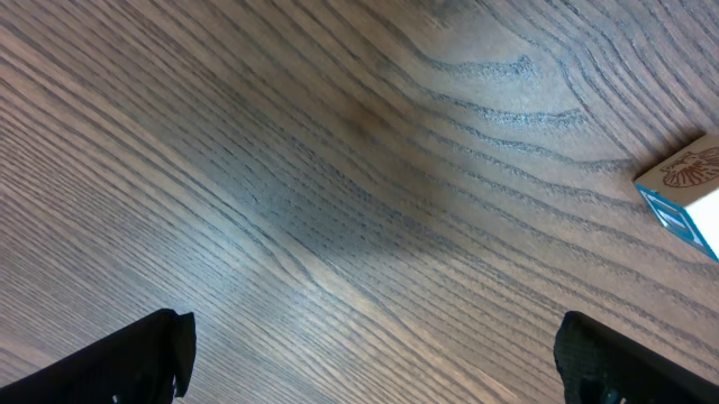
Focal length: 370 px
### Homework: in the wrist camera image, how far above or below the gripper axis is the blue-edged cube?
Options: down by 0.020 metres | up by 0.020 metres
up by 0.020 metres

### Horizontally speaking, is the blue-edged cube right of the tool tip?
Options: Yes | No
Yes

### Advance the TCP 0.07 metres along its approach direction: would it remain short of the blue-edged cube?
Options: Yes | No
No

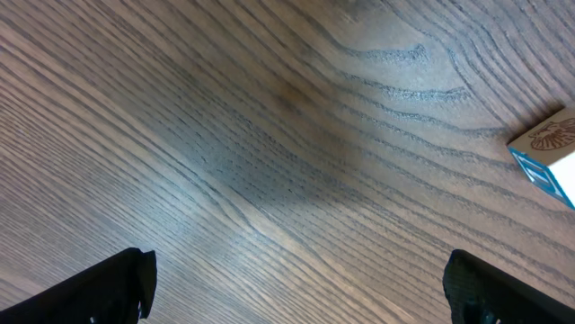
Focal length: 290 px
### Homework: in the wrist camera image, how far above or below the gripper axis is the cube?
Options: down by 0.020 metres | up by 0.020 metres
up by 0.020 metres

### Horizontally speaking, is the cube right of the tool tip?
Options: No | Yes
Yes

### Advance the TCP 0.1 metres along its approach direction: would it remain short of the cube?
Options: No | Yes
No

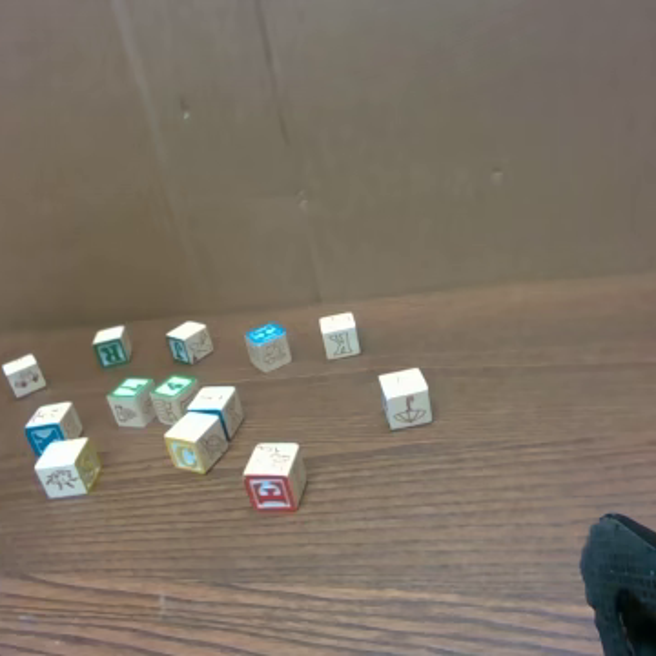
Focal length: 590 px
### Horizontally speaking, is the blue-edged cube located at column 55, row 425 right of the tool tip?
Options: Yes | No
No

### Advance the TCP 0.7 metres along its approach direction: would it remain short of the blue-edged cube located at column 55, row 425?
Options: Yes | No
No

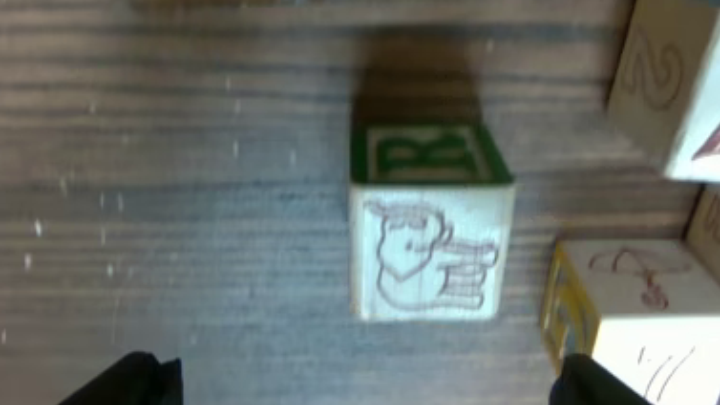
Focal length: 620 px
### Horizontally speaking, is the leaf-printed cube located at column 640, row 312 right of the tool tip?
Options: No | Yes
Yes

